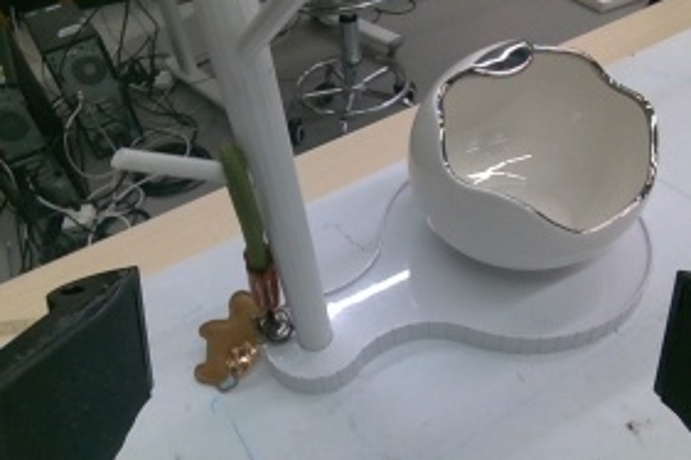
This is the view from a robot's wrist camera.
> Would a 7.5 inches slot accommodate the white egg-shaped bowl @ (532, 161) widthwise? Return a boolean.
True
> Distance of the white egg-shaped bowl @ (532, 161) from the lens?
34.0 centimetres.
